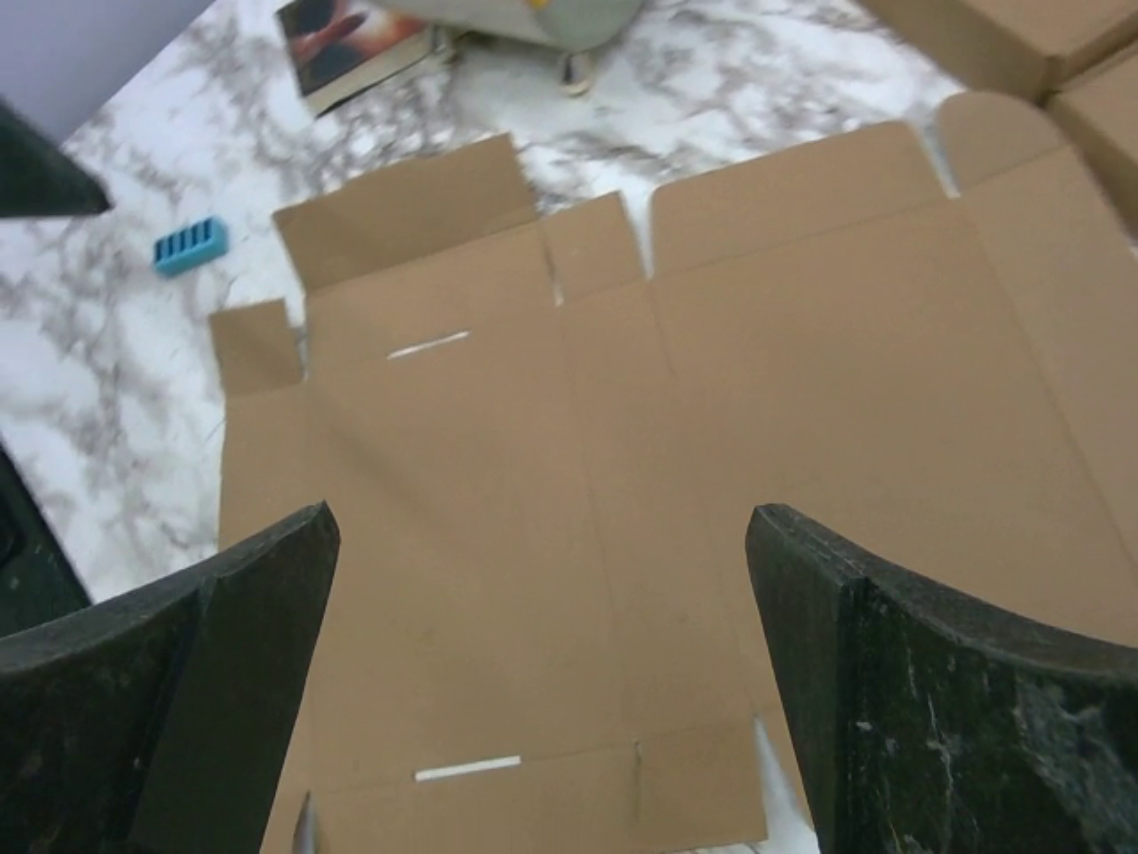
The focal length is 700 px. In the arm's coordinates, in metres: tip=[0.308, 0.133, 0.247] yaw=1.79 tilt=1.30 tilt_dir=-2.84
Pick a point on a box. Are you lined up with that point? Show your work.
Box: at (1096, 105)
Going straight down, the gripper lands at: (669, 639)
Gap right in the image ≈ 0.245 m
Gap up in the image ≈ 0.256 m
Image right, in the arm's axes = (cos(yaw), sin(yaw)) = (cos(1.79), sin(1.79)) = (-0.217, 0.976)
Image up, in the arm's axes = (-sin(yaw), cos(yaw)) = (-0.976, -0.217)
Move = gap right × image right + gap up × image up = 0.245 × (-0.217, 0.976) + 0.256 × (-0.976, -0.217) = (-0.303, 0.184) m
Goal = tip + move = (0.308, 0.133) + (-0.303, 0.184) = (0.005, 0.317) m
Distance to move = √((-0.303)² + 0.184²) = 0.354 m
Lined up (within 0.02 m)? 0.354 ≥ 0.02, so no
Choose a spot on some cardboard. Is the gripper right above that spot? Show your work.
Cardboard: at (863, 347)
Going straight down, the gripper lands at: (669, 639)
Gap right in the image ≈ 0.116 m
Gap up in the image ≈ 0.149 m
Image right, in the arm's axes = (cos(yaw), sin(yaw)) = (cos(1.79), sin(1.79)) = (-0.217, 0.976)
Image up, in the arm's axes = (-sin(yaw), cos(yaw)) = (-0.976, -0.217)
Move = gap right × image right + gap up × image up = 0.116 × (-0.217, 0.976) + 0.149 × (-0.976, -0.217) = (-0.171, 0.081) m
Goal = tip + move = (0.308, 0.133) + (-0.171, 0.081) = (0.137, 0.214) m
Distance to move = √((-0.171)² + 0.081²) = 0.189 m
Lined up (within 0.02 m)? 0.189 ≥ 0.02, so no
